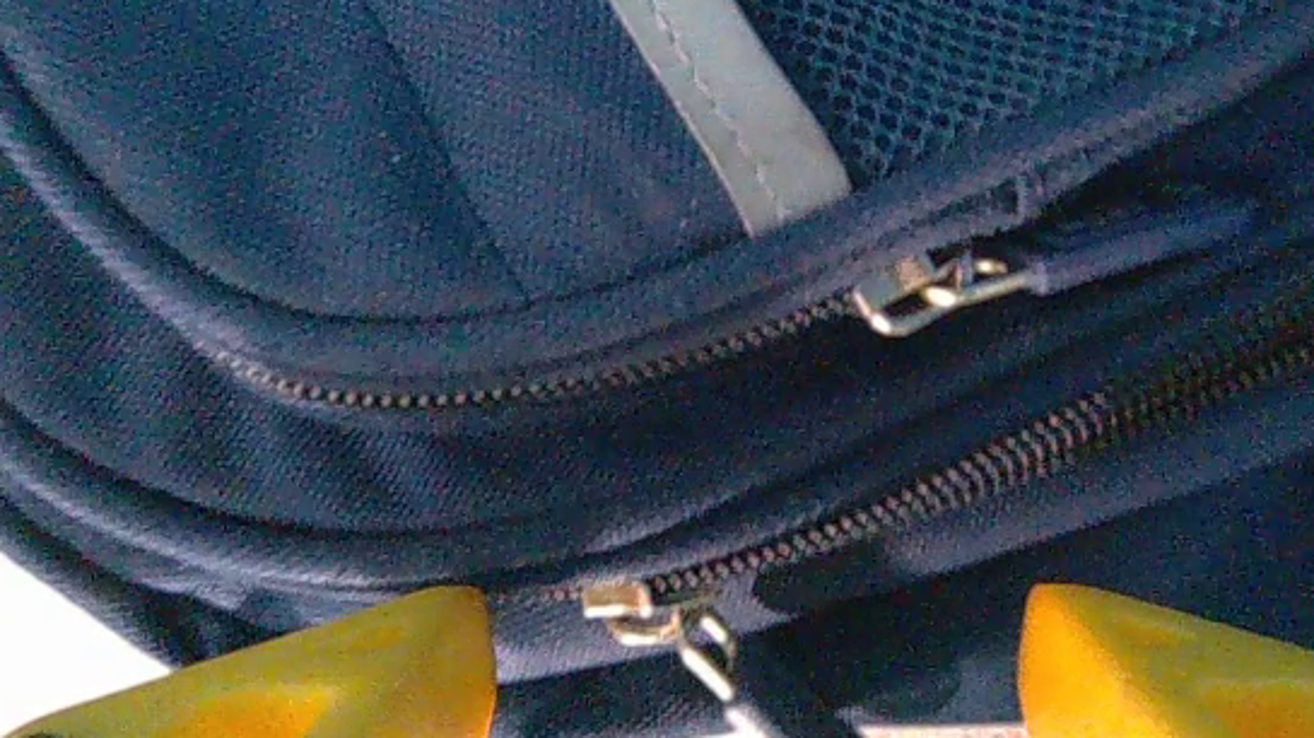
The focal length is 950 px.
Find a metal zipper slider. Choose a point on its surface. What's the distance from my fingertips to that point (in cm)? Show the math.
Where the fingertips would meet: at (755, 635), depth ≈ 9.3 cm
Metal zipper slider: at (1127, 237), depth ≈ 8.9 cm
Ahead = object depth − fingertip depth = 8.9 − 9.3 = -0.4 cm
Right of the fingertips ≈ 3.5 cm
Down from the fingertips ≈ -3.9 cm
Straight-line distance = √(ahead² + right² + down²) = √((-0.4)² + 3.5² + (-3.9)²) = 5.3 cm
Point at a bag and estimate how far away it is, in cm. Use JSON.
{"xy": [992, 285], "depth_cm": 9.0}
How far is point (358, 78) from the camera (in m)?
0.105
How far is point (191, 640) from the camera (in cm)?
11.7
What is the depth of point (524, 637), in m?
0.102
